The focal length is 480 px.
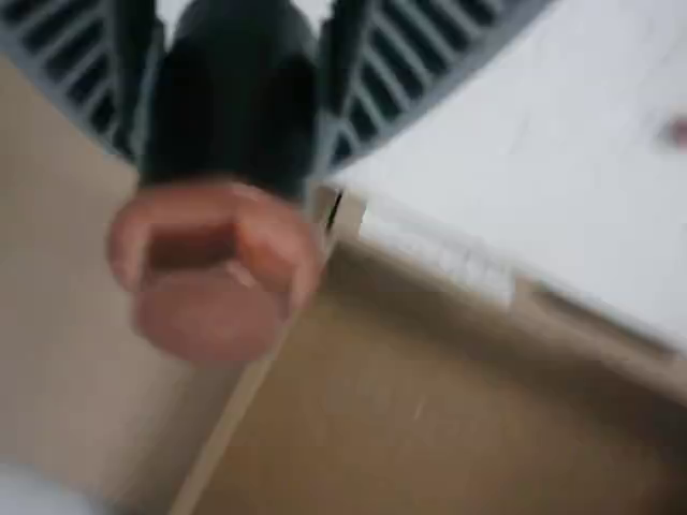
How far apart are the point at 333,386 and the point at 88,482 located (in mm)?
139

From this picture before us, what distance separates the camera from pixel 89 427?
0.272 metres

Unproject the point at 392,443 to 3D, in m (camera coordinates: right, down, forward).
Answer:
(0.021, 0.102, 0.265)

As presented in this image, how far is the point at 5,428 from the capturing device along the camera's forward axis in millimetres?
272

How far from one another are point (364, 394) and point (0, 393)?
21.0 cm

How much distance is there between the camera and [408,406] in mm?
274

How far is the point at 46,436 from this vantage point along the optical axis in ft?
0.884

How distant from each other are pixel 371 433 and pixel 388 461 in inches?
0.65

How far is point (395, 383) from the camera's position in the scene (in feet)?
0.917

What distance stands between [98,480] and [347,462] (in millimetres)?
133

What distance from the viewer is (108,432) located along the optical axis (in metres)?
0.270

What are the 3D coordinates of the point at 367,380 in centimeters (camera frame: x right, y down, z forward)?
(0.8, 7.1, 28.0)

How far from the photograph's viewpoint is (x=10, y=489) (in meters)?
0.258

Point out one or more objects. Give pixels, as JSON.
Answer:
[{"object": "black sleeve", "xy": [231, 86]}, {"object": "bolt", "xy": [216, 269]}]

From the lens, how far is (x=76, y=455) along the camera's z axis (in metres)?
0.265
